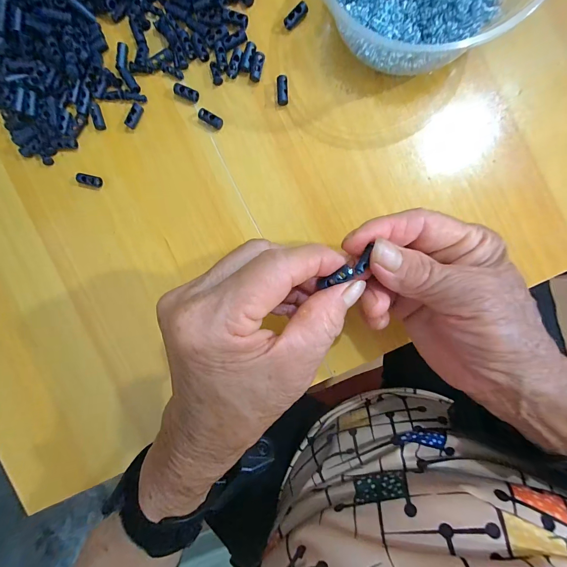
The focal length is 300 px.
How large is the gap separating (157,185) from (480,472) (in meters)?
0.330

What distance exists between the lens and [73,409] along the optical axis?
257 mm

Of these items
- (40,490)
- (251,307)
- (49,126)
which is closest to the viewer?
(251,307)

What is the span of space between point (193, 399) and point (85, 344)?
171mm

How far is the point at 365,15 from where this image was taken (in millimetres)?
198

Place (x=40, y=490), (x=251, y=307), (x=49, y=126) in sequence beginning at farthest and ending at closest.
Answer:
(x=40, y=490) > (x=49, y=126) > (x=251, y=307)

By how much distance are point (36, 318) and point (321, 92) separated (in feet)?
0.964

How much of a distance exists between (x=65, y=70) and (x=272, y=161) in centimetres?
17.1

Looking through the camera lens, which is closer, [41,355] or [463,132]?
[463,132]

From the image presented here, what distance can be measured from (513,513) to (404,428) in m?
0.089

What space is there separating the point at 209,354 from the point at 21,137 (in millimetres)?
256

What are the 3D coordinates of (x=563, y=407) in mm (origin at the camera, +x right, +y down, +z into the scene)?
(144, 64, 154)

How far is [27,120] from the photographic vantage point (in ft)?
0.767

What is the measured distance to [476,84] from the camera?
213 millimetres

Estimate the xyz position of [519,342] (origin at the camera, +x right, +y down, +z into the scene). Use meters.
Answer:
(0.113, 0.028, 0.144)

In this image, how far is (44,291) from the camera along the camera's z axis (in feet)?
0.818

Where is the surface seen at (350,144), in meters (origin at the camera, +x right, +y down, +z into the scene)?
(0.050, -0.103, 0.222)

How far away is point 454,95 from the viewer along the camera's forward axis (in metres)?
0.216

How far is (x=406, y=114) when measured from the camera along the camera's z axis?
218 mm

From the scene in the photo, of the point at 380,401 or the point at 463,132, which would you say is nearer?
the point at 463,132

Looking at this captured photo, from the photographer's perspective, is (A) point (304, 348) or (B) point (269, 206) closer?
(A) point (304, 348)

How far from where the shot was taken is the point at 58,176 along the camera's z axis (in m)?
0.246

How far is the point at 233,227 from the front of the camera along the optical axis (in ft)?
0.765
